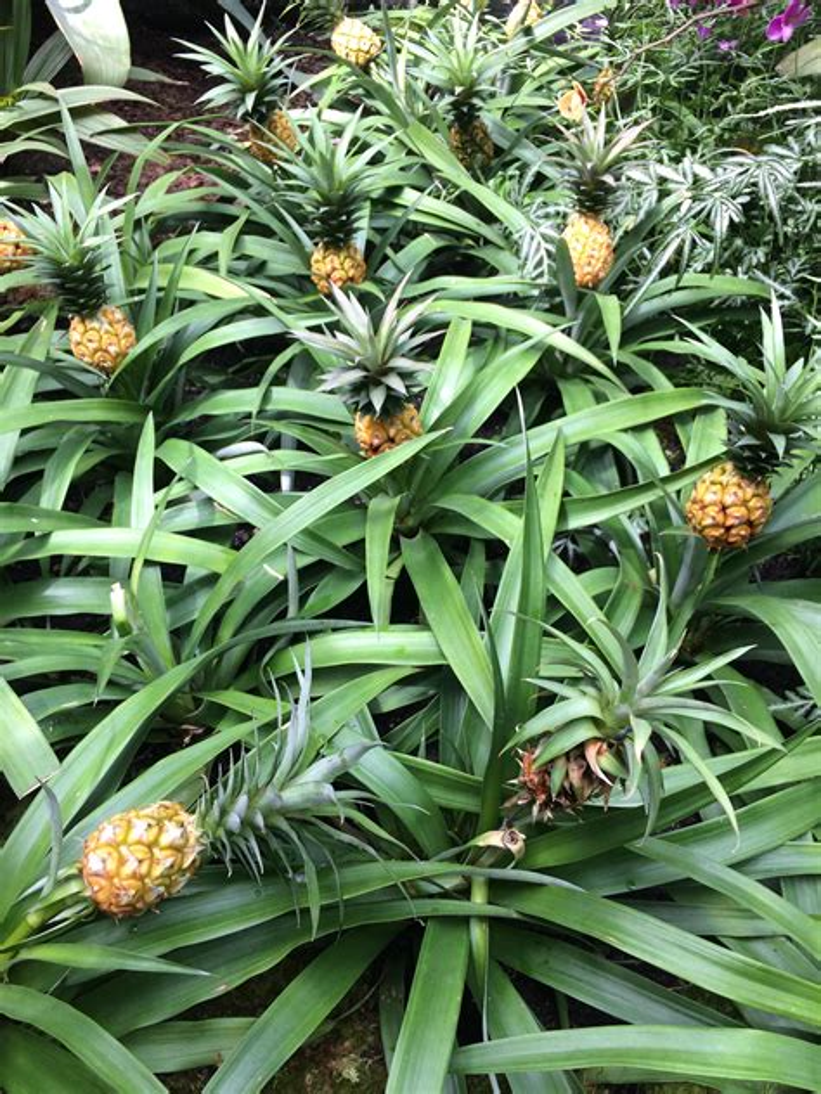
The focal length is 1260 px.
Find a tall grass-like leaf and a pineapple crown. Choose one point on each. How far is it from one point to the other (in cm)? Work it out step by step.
Tall grass-like leaf: at (451, 620), depth: about 136.0 cm
Pineapple crown: at (629, 707), depth: about 106.2 cm
Gap across the image: about 15.1 cm
Depth gap = 136.0 - 106.2 = 29.8 cm
Straight-line distance = sqrt(gap across the image^2 + depth gap^2) = sqrt(15.1^2 + 29.8^2) = 33.4 cm
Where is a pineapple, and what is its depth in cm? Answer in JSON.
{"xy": [219, 823], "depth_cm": 113.3}
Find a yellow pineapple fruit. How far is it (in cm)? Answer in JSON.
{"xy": [593, 194], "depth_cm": 161.4}
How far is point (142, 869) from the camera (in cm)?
109.6
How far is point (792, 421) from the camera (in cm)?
126.9
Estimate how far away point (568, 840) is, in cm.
123.8
